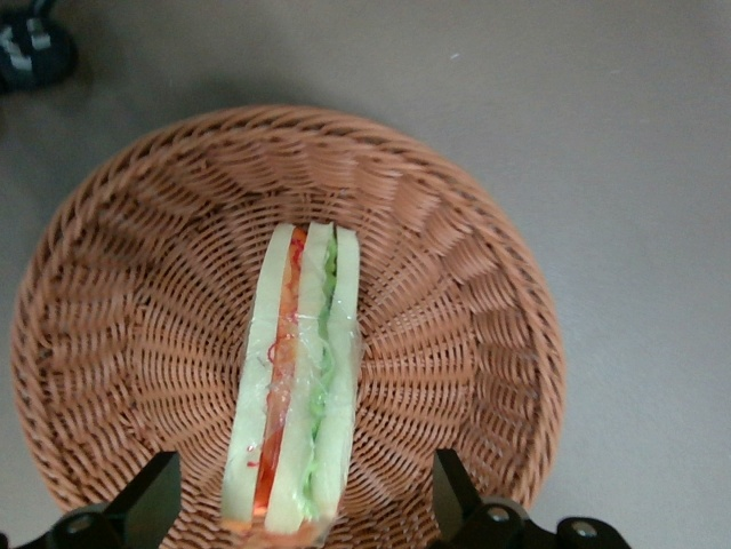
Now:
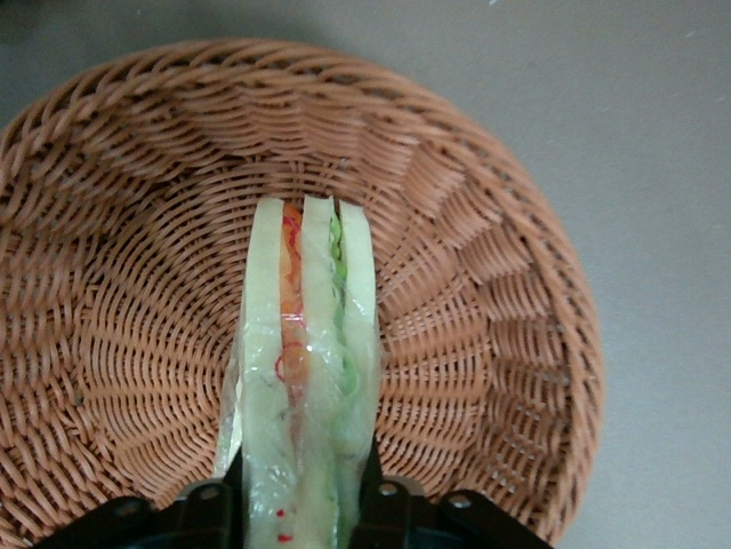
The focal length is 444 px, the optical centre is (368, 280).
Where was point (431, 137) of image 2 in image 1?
[410, 171]
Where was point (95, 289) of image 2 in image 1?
[144, 309]
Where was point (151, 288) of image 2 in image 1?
[190, 305]
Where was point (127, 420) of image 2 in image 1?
[174, 417]
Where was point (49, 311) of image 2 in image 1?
[108, 329]
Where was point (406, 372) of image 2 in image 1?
[405, 360]
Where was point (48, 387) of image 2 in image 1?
[109, 393]
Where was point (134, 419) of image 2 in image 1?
[180, 416]
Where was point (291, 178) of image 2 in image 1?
[301, 208]
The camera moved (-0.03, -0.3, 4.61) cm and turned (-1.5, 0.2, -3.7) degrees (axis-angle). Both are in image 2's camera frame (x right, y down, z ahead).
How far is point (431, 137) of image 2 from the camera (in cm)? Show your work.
Match in image 1: (410, 171)
Lens distortion: small
Corrected for the turn = (410, 171) rotated by (1.5, -0.2, 3.7) degrees = (416, 162)
Parallax in y = 162 - 137 = 25 px
Pixels from centre = 162 - 280 = -118 px
Depth = (focal length × move down - pixels from centre × move ahead) / parallax = (444 × (-0.3) - (-118) × 4.61) / 25 = (-133.2 - (-543.98)) / 25 = 410.78 / 25 = 16.4 cm
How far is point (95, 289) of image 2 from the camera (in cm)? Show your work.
Match in image 1: (144, 309)
Lens distortion: small
Corrected for the turn = (144, 309) rotated by (1.5, -0.2, 3.7) degrees = (141, 283)
Parallax in x = 141 - 95 = 46 px
Pixels from centre = 141 - 368 = -227 px
Depth = (focal length × move right - pixels from centre × move ahead) / parallax = (444 × (-0.03) - (-227) × 4.61) / 46 = (-13.32 - (-1046.47)) / 46 = 1033.15 / 46 = 22.5 cm
